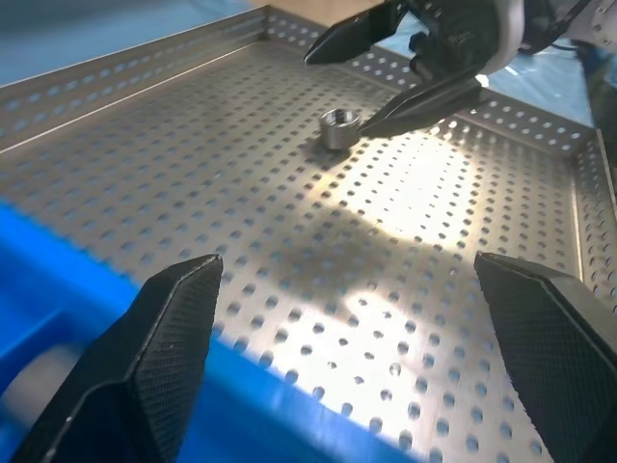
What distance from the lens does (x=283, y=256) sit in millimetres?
245

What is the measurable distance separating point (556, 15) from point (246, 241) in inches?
9.48

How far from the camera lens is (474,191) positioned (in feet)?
1.084

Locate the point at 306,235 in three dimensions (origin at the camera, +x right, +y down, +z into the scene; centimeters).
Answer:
(-0.2, 0.2, 26.1)

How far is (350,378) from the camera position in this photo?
0.637 feet

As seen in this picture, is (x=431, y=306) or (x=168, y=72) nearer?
(x=431, y=306)

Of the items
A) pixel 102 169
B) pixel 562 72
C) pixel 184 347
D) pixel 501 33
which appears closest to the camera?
pixel 184 347

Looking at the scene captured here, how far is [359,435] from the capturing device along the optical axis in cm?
12.6

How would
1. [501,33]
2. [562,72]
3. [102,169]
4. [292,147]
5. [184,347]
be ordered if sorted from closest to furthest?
[184,347] < [501,33] < [102,169] < [292,147] < [562,72]

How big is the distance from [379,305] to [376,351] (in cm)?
3.1

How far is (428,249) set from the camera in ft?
0.881

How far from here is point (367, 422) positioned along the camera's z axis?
179 mm

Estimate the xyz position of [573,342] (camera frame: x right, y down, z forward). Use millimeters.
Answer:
(46, 19, 65)

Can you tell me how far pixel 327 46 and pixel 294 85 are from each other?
0.575ft

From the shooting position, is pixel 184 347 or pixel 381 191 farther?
pixel 381 191

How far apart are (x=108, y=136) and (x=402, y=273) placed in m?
0.251

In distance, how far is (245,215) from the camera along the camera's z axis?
0.266 metres

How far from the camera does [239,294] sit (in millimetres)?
219

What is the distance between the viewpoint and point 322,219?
0.903ft

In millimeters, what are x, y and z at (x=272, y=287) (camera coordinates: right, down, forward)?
(-22, 33, 226)

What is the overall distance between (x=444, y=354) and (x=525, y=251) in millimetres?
128

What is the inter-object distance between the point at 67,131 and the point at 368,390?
291 millimetres

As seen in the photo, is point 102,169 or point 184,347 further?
point 102,169
